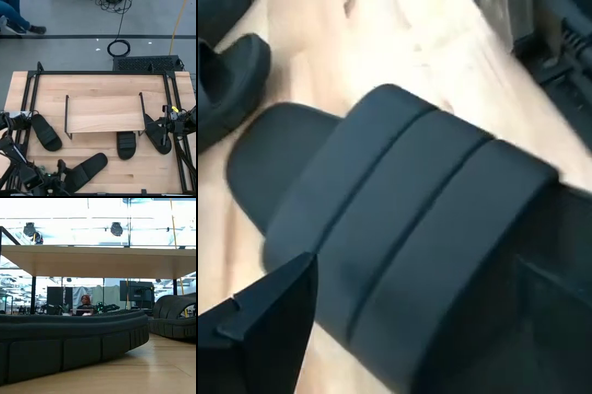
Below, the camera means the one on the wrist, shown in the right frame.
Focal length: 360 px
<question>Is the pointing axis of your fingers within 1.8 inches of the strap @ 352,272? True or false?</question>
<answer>True</answer>
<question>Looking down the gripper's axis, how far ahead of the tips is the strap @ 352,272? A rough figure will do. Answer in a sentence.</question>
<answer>Only counting the approach direction, the strap @ 352,272 is forward of the fingertip plane by 0.02 meters.</answer>
